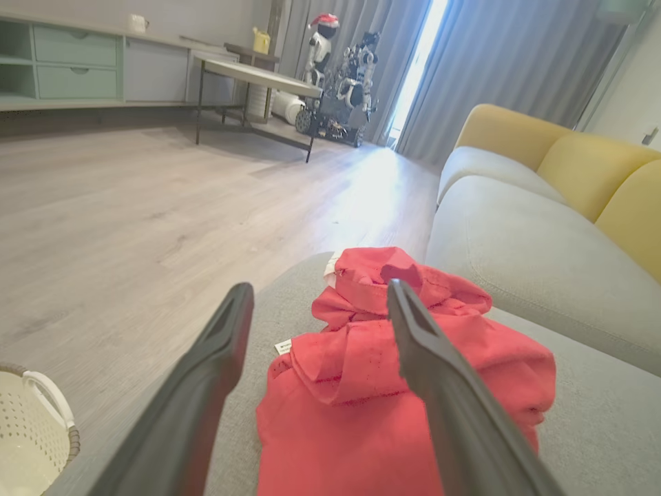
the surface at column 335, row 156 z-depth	270.4 centimeters.
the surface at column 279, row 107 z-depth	347.2 centimeters.
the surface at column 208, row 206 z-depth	134.9 centimeters.
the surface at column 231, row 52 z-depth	261.7 centimeters.
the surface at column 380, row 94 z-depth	357.6 centimeters.
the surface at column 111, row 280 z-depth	83.1 centimeters.
